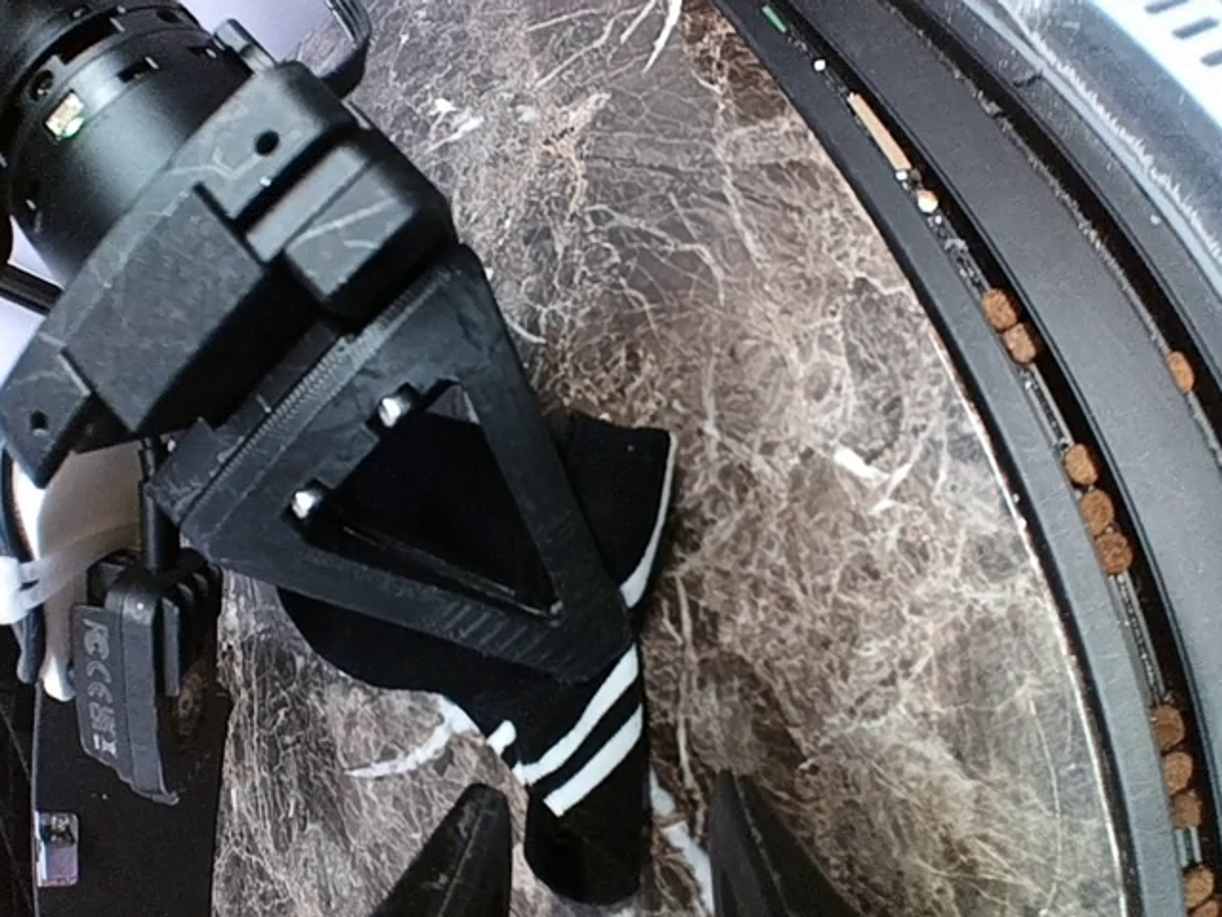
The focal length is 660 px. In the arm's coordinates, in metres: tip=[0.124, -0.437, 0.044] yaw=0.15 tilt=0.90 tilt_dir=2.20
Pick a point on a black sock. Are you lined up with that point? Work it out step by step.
Black sock: pixel (581, 831)
Spot straight below the gripper: (696, 774)
Gap right in the picture ≈ -0.021 m
Gap up in the picture ≈ -0.011 m
Picture right, in the arm's axes = (cos(yaw), sin(yaw)) = (cos(0.15), sin(0.15)) = (0.989, 0.149)
Picture up, in the arm's axes = (-sin(yaw), cos(yaw)) = (-0.149, 0.989)
Move = gap right × picture right + gap up × picture up = -0.021 × (0.989, 0.149) + (-0.011) × (-0.149, 0.989) = (-0.019, -0.014) m
Target = tip + move = (0.124, -0.437) + (-0.019, -0.014) = (0.105, -0.451) m
Distance to move = √((-0.019)² + (-0.014)²) = 0.024 m
Lined up (within 0.02 m)? 0.024 ≥ 0.02, so no
